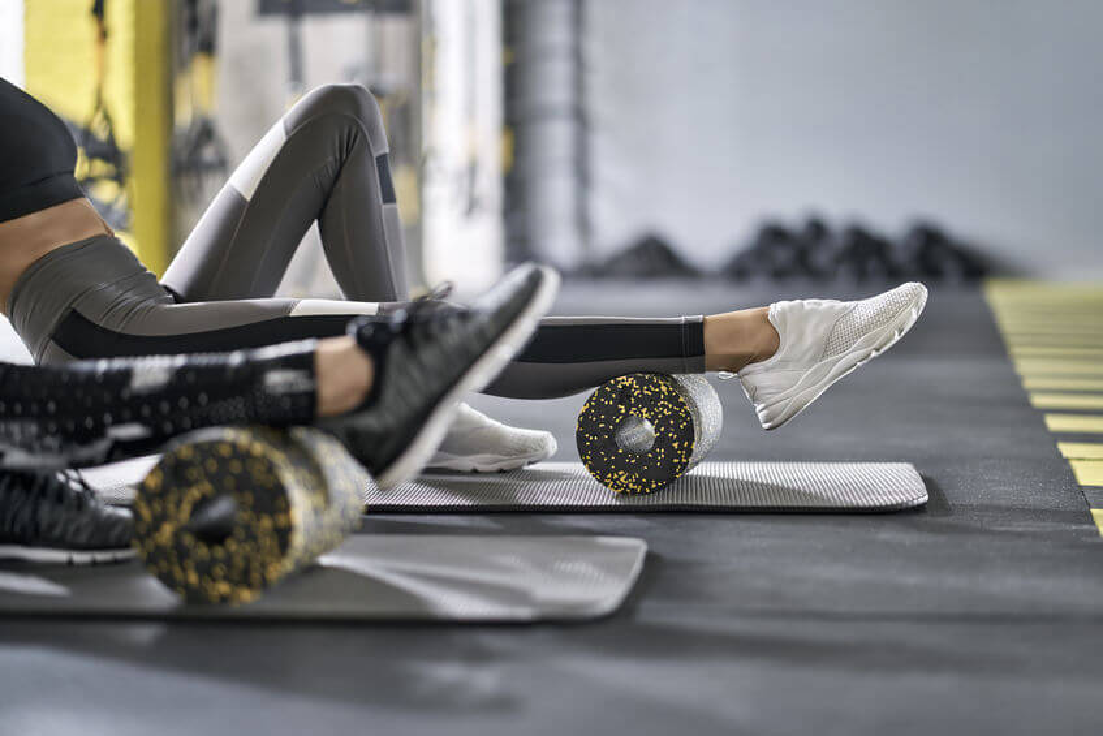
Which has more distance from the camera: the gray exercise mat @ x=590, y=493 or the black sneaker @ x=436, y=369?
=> gray exercise mat
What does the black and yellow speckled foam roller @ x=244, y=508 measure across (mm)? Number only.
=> 161
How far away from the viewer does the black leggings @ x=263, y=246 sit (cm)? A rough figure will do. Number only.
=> 229
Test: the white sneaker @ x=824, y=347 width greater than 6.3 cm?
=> yes
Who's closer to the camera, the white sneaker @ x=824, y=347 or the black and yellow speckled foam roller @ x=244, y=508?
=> black and yellow speckled foam roller
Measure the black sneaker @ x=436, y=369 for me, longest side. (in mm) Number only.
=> 262
